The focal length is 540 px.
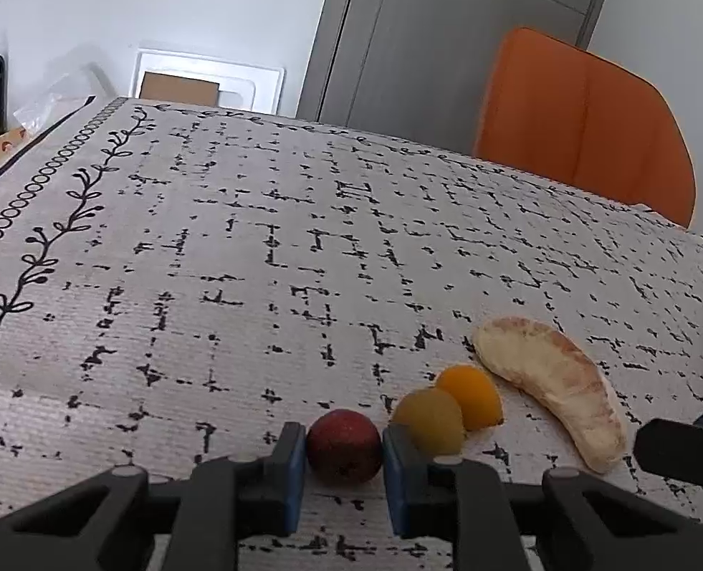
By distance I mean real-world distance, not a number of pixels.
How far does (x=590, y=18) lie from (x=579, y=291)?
5.495 ft

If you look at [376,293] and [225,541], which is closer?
[225,541]

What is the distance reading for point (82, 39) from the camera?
4.639ft

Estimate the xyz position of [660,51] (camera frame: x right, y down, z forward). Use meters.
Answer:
(0.893, -0.689, 1.252)

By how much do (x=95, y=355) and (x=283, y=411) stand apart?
7.2cm

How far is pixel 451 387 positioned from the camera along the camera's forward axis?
0.641ft

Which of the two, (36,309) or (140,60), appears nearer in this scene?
(36,309)

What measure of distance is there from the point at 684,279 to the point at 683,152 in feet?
1.79

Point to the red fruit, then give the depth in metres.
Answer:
(344,446), 0.145 metres

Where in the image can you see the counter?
(224,262)

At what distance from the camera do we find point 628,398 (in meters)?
0.25

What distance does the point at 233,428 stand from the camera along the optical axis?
170mm

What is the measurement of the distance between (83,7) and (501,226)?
159.8cm

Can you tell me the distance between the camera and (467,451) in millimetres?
191

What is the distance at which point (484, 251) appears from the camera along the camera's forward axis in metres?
0.33

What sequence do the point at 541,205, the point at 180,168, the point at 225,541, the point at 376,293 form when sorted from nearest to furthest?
1. the point at 225,541
2. the point at 376,293
3. the point at 180,168
4. the point at 541,205

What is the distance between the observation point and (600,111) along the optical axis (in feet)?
2.64

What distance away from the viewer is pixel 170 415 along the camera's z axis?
166mm

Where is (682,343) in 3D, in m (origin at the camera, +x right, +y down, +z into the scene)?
(0.227, 0.037, 0.314)
